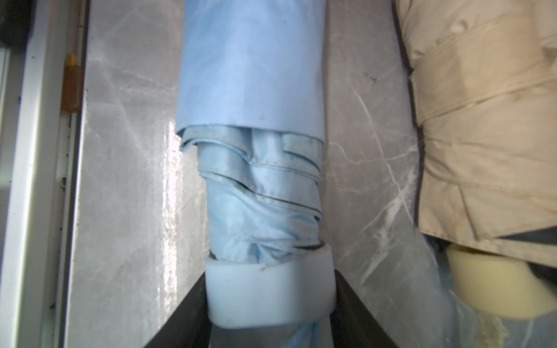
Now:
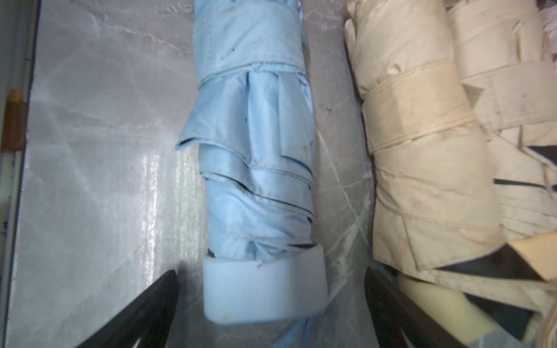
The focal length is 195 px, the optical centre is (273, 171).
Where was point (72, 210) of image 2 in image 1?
[126, 166]
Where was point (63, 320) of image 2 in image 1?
[120, 265]
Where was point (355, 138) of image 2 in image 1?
[401, 109]
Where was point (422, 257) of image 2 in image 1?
[483, 226]
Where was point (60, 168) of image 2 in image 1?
[115, 125]
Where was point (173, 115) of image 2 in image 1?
hidden
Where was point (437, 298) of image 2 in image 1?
[497, 270]
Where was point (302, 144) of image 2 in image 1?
moved
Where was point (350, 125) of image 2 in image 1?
[395, 95]
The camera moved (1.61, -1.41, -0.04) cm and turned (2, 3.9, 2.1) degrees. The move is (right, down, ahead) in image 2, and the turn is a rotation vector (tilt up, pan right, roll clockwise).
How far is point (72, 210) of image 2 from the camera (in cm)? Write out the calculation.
In image 1: (126, 166)
Lens distortion: small
Corrected for the turn = (126, 166) rotated by (-2, -3.9, -2.1) degrees = (104, 179)
Shift in x = 104 - 72 = 32 px
Pixels from centre = 104 - 273 = -169 px
Depth = (focal length × move right - pixels from centre × move ahead) / shift = (195 × 1.61 - (-169) × (-0.04)) / 32 = (313.95 - 6.76) / 32 = 307.19 / 32 = 9.6 cm
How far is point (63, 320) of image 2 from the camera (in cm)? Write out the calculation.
In image 1: (120, 265)
Lens distortion: small, but non-square pixels can throw off triangulation
Depth by eye ≈ 8.8 cm
